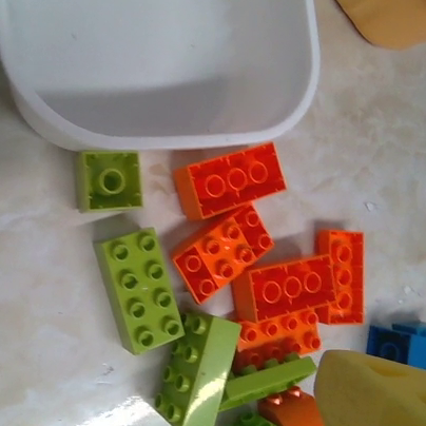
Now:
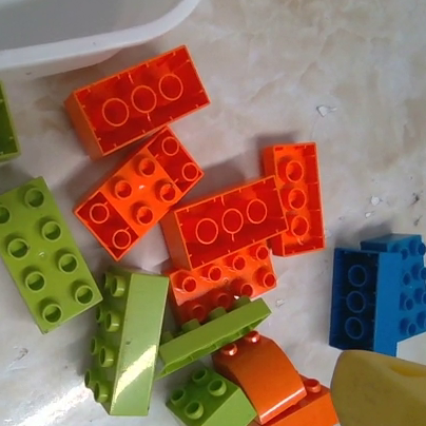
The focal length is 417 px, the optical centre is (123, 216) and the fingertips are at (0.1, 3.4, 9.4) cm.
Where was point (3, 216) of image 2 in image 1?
[123, 254]
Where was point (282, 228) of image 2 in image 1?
[331, 299]
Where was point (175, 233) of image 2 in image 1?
[245, 290]
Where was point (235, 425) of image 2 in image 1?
out of view
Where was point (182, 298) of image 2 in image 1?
[242, 346]
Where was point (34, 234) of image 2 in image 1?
[142, 272]
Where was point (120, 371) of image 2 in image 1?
[194, 397]
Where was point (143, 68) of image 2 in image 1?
[240, 155]
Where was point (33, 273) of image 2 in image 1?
[136, 303]
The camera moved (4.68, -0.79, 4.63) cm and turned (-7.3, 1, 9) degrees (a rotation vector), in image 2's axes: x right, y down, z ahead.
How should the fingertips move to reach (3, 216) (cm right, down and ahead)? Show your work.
In image 1: (123, 254)
Lens distortion: small
With the camera's turn undone = (123, 254) rotated by (7.3, -1, -9) degrees = (118, 201)
Disparity in x = 118 - 3 = 115 px
Pixels from centre = 118 - 123 = -5 px
Depth = (focal length * move right - pixels from centre * move ahead) / disparity = (417 * 4.68 - (-5) * 4.63) / 115 = (1951.56 - (-23.15)) / 115 = 1974.71 / 115 = 17.2 cm
Right of the camera = (x - centre x) * depth / focal length = (3 - 123) * 17.2 / 417 = -4.9 cm
Down from the camera = (y - centre y) * depth / focal length = (216 - 216) * 17.2 / 417 = 0.0 cm
From the fingertips = (right, down, depth) - fingertips = (-4.9, 0.0, 17.2) - (0.1, 3.4, 9.4) = (-5.0, -3.4, 7.8) cm
Between the fingers? no
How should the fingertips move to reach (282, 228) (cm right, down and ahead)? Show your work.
In image 1: (331, 299)
Lens distortion: small
With the camera's turn undone = (331, 299) rotated by (7.3, -1, -9) degrees = (326, 213)
Disparity in x = 326 - 282 = 44 px
Pixels from centre = 326 - 123 = 203 px
Depth = (focal length * move right - pixels from centre * move ahead) / disparity = (417 * 4.68 - 203 * 4.63) / 44 = (1951.56 - 939.89) / 44 = 1011.67 / 44 = 23.0 cm
Right of the camera = (x - centre x) * depth / focal length = (282 - 123) * 23.0 / 417 = 8.8 cm
Down from the camera = (y - centre y) * depth / focal length = (228 - 216) * 23.0 / 417 = 0.7 cm
From the fingertips = (right, down, depth) - fingertips = (8.8, 0.7, 23.0) - (0.1, 3.4, 9.4) = (8.7, -2.7, 13.6) cm
Between the fingers? no
